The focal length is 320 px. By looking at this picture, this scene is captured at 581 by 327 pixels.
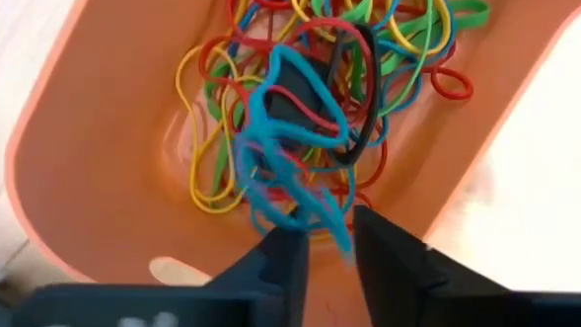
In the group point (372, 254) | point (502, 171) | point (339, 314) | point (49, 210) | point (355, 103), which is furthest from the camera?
point (502, 171)

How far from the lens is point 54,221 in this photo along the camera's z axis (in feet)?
0.341

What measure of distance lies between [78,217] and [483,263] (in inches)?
8.28

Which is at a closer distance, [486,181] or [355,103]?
[355,103]

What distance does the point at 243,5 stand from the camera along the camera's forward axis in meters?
0.153

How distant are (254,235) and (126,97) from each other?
8.9cm

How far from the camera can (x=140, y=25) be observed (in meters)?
0.113

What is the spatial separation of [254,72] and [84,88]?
0.242 ft

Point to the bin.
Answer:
[103,180]

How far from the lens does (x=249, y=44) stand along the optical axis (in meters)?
0.146

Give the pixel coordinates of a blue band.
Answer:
[299,196]

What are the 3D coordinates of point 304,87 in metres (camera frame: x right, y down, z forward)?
(0.006, -0.031, 0.131)

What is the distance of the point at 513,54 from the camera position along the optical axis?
0.452ft

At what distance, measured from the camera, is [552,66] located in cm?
17.5

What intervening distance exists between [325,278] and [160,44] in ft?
0.408

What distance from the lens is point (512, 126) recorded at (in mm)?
179

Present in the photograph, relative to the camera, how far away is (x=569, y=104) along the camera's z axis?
0.179 metres

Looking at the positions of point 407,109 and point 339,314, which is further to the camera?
point 407,109

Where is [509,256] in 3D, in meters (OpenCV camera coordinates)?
(0.132, 0.056, 0.190)
